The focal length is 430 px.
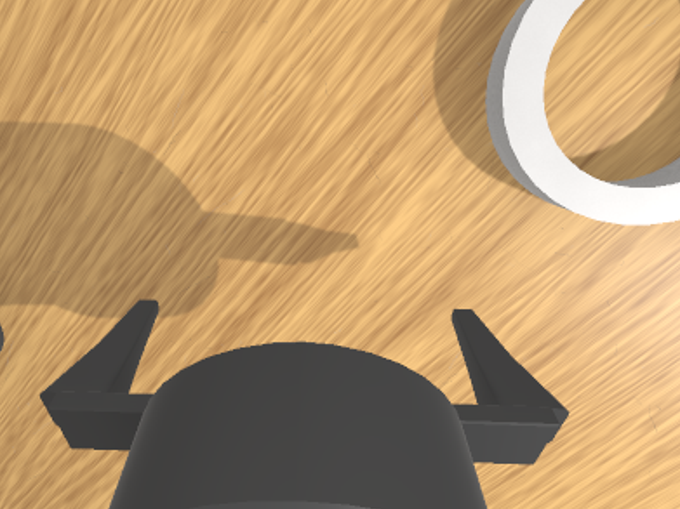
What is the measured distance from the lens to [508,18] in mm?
180

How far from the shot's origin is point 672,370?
0.703 ft

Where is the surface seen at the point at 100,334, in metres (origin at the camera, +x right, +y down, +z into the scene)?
(-0.135, 0.044, 0.229)

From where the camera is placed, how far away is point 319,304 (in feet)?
0.710

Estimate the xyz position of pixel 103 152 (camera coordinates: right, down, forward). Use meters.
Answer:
(-0.117, -0.050, 0.202)

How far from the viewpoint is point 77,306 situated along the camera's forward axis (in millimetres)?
225

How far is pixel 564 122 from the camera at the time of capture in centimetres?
18.9

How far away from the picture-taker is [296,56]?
187 millimetres

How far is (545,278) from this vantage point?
20.6 cm

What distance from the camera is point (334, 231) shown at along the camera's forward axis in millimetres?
206

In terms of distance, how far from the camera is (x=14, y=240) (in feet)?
0.714
